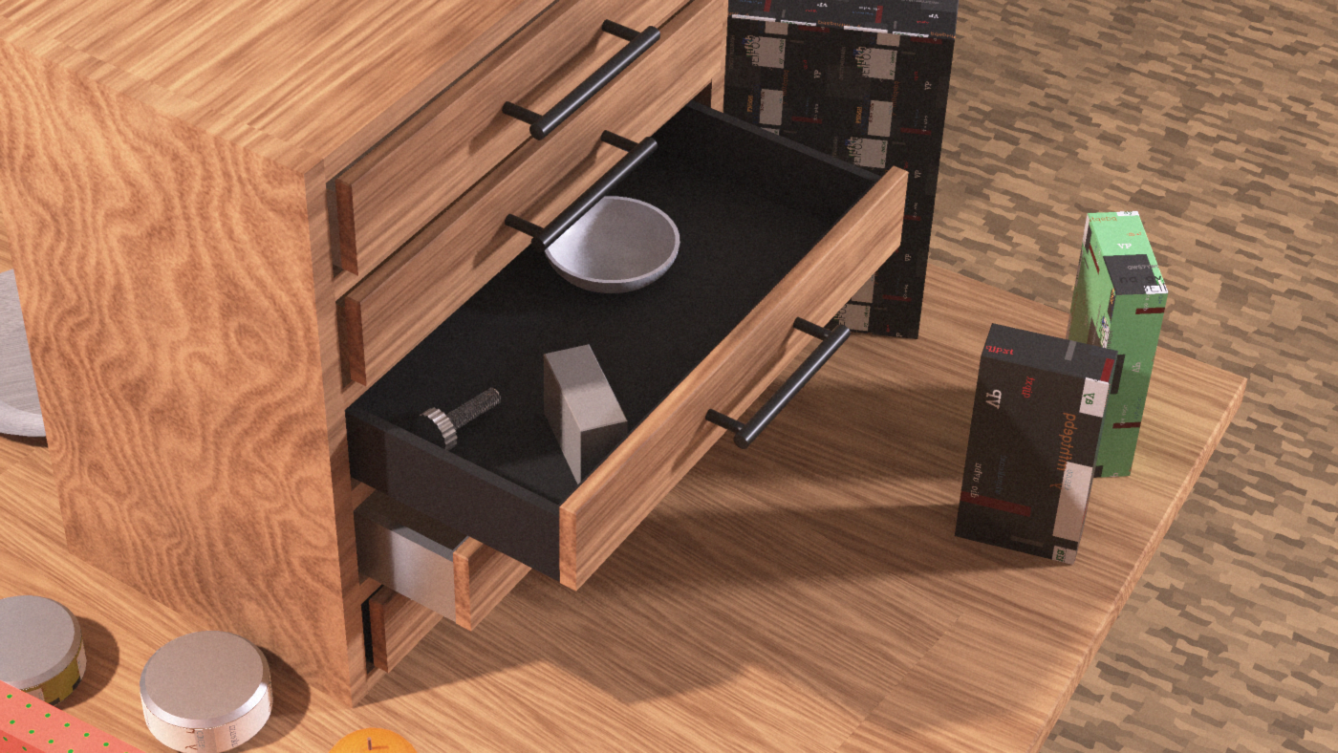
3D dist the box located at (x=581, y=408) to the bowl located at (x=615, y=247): 0.22 m
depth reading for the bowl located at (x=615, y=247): 1.74 m
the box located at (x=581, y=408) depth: 1.54 m
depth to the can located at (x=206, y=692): 1.64 m
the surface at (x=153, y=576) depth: 1.73 m
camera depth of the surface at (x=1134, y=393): 1.80 m
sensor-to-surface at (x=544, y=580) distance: 1.77 m
